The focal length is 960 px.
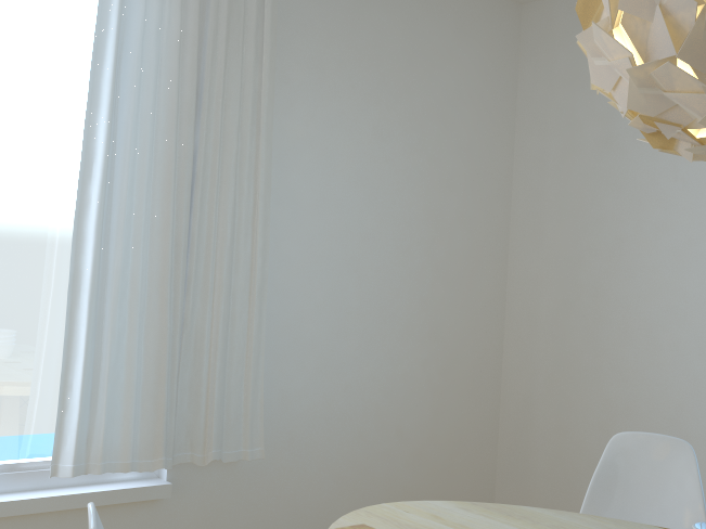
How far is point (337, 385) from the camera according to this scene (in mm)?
4047

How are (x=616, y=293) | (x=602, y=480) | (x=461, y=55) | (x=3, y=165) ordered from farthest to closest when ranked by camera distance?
(x=461, y=55) → (x=616, y=293) → (x=3, y=165) → (x=602, y=480)

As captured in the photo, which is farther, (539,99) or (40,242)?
(539,99)

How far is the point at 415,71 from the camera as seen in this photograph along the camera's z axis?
4236mm

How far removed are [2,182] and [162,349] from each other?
776 mm

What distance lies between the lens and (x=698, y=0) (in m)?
1.52

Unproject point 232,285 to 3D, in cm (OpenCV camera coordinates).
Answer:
(-45, 8, 366)

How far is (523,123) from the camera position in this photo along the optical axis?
4579 mm

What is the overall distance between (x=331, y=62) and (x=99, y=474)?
1824 millimetres

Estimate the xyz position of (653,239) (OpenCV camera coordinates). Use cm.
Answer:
(126, -10, 394)

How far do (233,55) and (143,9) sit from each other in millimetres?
387

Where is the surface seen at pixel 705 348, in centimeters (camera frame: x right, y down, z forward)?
(139, 33, 372)

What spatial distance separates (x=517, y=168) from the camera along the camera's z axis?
4596mm

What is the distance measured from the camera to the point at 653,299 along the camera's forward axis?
3.93m

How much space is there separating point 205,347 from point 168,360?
17cm

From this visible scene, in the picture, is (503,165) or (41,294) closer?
(41,294)

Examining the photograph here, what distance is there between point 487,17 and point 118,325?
2.28 meters

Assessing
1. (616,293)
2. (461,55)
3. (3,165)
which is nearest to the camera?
(3,165)

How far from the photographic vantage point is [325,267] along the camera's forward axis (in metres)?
3.99

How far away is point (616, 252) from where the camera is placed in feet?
13.4

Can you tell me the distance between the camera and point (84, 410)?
130 inches

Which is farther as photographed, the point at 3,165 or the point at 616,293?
the point at 616,293

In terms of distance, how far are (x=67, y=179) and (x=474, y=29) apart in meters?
2.02
